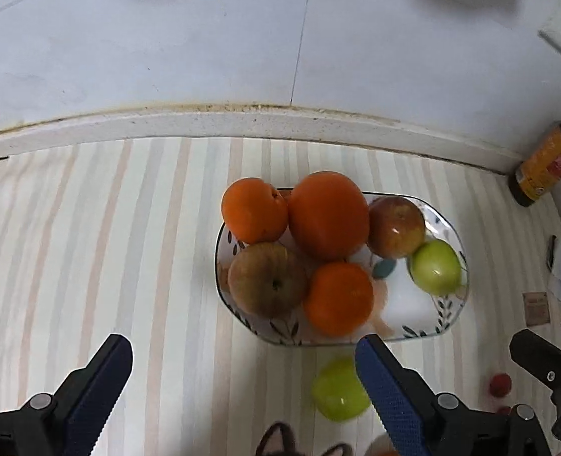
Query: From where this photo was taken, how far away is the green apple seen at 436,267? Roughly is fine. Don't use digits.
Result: Two hundred seventy-one millimetres
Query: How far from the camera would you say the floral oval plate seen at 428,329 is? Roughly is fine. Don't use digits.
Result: Two hundred seventy-four millimetres
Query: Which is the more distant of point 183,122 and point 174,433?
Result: Point 183,122
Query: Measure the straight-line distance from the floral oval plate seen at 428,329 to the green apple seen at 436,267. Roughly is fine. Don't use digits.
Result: Sixty-two millimetres
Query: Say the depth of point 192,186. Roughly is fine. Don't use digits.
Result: Three hundred thirty-eight millimetres
